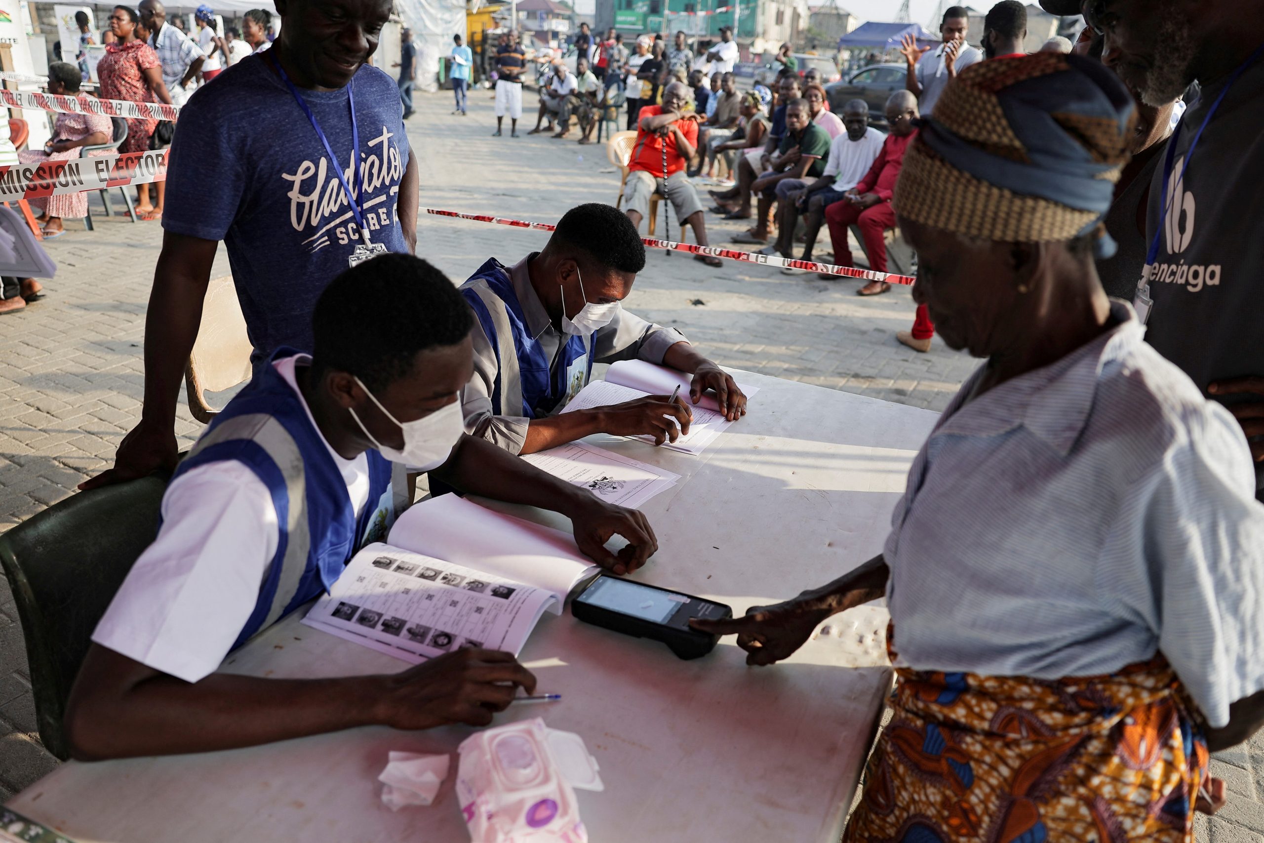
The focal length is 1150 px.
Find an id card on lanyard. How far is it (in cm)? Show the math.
Position in the image: (341, 180)
Edges: (271, 53), (375, 256)
Size in pixels = sqrt((375 - 271)**2 + (256 - 53)**2) = 228 px
Actual size ~ 39.4 cm
Distance = focal length * actual size / size in pixels = 1150 * 39.4 / 228 = 198.7 cm
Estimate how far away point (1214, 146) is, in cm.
163.1
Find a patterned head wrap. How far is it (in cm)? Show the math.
Position in the image: (1021, 152)
Edges: (895, 200), (1133, 109)
Size in pixels = sqrt((1133 - 895)**2 + (200 - 109)**2) = 255 px
Actual size ~ 24.3 cm
Distance = focal length * actual size / size in pixels = 1150 * 24.3 / 255 = 109.6 cm
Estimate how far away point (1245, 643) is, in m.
1.089
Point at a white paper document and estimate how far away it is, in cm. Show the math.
Position in the image: (453, 583)
Edges: (303, 618), (587, 557)
Size in pixels = sqrt((587 - 303)**2 + (618 - 557)**2) = 290 px
Actual size ~ 38.6 cm
Distance = focal length * actual size / size in pixels = 1150 * 38.6 / 290 = 153.1 cm
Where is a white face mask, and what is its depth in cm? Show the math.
Position in the image: (420, 435)
Edges: (360, 428), (459, 437)
Size in pixels = sqrt((459 - 360)**2 + (437 - 428)**2) = 99 px
Actual size ~ 13.1 cm
Distance = focal length * actual size / size in pixels = 1150 * 13.1 / 99 = 152.2 cm
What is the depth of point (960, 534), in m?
1.158
